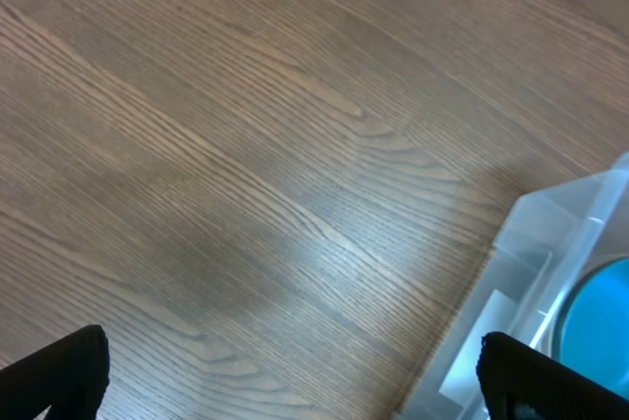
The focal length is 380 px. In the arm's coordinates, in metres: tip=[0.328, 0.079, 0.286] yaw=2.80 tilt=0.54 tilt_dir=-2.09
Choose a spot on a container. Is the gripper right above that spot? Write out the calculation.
Container: pixel (589, 222)
Where the gripper would land: (265, 264)
Error right in the picture ≈ 0.237 m
Error up in the picture ≈ 0.041 m
Picture right, in the arm's axes = (cos(yaw), sin(yaw)) = (cos(2.80), sin(2.80)) = (-0.942, 0.335)
Picture up, in the arm's axes = (-sin(yaw), cos(yaw)) = (-0.335, -0.942)
Move = error right × picture right + error up × picture up = 0.237 × (-0.942, 0.335) + 0.041 × (-0.335, -0.942) = (-0.237, 0.041) m
Goal = tip + move = (0.328, 0.079) + (-0.237, 0.041) = (0.091, 0.120) m
Length of the move = √((-0.237)² + 0.041²) = 0.241 m
Lined up (within 0.02 m)? 0.241 ≥ 0.02, so no
